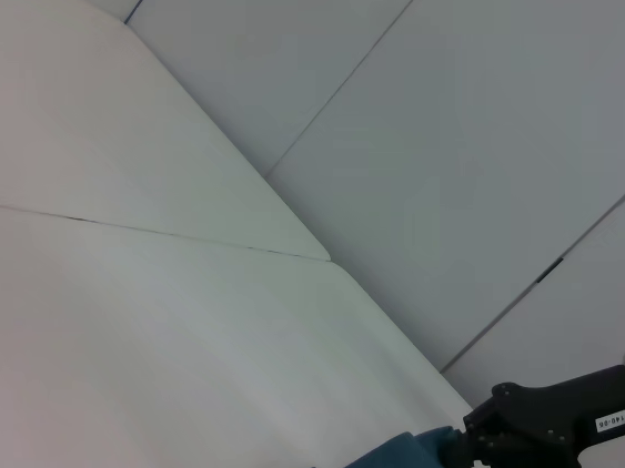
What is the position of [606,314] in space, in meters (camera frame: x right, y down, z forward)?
(0.345, 0.095, 0.815)

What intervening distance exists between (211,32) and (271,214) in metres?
0.378

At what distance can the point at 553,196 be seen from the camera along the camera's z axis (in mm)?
847

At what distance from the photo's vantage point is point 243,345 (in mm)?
544

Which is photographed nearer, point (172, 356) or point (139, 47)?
point (172, 356)

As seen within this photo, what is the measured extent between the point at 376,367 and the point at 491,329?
22.4 centimetres

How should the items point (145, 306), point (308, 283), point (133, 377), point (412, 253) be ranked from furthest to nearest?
point (412, 253) > point (308, 283) > point (145, 306) > point (133, 377)

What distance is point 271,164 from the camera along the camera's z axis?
1.031m

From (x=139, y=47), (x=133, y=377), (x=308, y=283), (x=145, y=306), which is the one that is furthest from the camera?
(x=139, y=47)

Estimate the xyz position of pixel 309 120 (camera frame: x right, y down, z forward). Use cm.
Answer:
(-0.5, -17.0, 100.6)

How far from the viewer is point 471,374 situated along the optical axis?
2.881 feet

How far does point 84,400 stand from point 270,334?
24.7cm

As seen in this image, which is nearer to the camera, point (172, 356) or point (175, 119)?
point (172, 356)

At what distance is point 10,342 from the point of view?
362mm

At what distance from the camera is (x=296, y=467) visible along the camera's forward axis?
461 mm

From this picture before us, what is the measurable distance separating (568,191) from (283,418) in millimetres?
513

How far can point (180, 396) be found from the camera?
43.0 centimetres

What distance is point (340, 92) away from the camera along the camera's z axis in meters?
0.984

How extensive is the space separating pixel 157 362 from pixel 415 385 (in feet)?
1.280

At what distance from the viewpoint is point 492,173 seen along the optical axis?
88.1 cm

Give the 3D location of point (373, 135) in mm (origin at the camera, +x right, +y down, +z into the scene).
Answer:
(86, -139, 957)

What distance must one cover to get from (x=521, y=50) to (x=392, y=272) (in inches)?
12.99

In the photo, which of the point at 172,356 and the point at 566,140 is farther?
the point at 566,140
